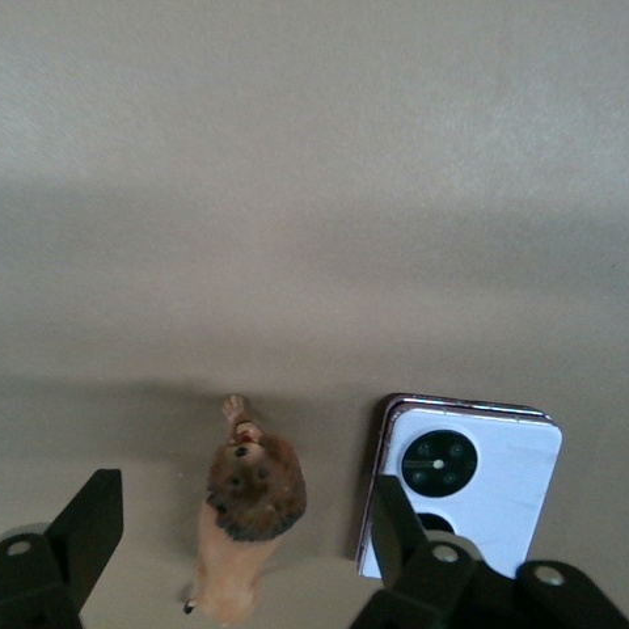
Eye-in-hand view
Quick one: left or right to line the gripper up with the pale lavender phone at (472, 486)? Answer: right
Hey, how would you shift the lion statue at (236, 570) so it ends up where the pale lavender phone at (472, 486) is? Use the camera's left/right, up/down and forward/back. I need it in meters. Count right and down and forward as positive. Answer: (0.096, -0.019, 0.033)
